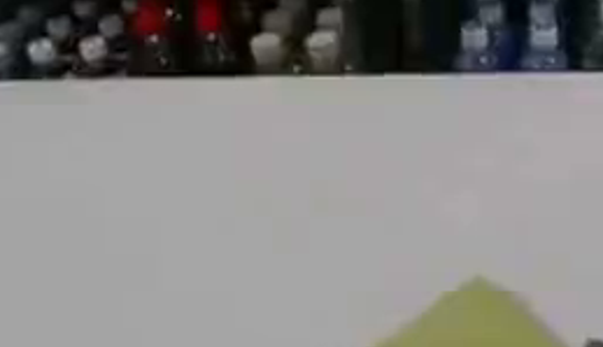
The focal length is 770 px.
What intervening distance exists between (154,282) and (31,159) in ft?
0.37

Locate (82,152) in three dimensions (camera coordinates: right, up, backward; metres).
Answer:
(-0.093, 0.009, -0.369)

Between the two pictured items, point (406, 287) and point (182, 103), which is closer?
point (406, 287)

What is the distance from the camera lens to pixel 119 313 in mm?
277

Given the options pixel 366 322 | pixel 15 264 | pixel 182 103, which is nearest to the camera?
pixel 366 322

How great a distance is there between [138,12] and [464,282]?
84.1cm

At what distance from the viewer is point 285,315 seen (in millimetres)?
261

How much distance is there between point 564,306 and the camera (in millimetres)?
239

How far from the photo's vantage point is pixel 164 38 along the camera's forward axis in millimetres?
1000

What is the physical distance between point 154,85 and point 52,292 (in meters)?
0.15

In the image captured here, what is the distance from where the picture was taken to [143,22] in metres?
1.00

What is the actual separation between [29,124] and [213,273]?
0.16 m

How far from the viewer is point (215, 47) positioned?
98.2cm

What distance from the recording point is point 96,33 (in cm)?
107.2

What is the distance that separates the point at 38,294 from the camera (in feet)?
0.96

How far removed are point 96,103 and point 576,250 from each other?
24.8cm

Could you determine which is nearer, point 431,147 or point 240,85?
point 431,147

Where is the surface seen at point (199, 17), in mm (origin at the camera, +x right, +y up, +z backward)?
(-119, 190, -1008)

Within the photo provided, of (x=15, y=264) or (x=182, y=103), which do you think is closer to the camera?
(x=15, y=264)

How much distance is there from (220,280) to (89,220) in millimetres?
71

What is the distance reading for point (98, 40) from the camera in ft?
3.46

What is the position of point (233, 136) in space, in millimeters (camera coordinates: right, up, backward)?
(-28, 16, -361)

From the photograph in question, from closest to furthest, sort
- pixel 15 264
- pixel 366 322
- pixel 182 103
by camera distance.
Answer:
pixel 366 322
pixel 15 264
pixel 182 103
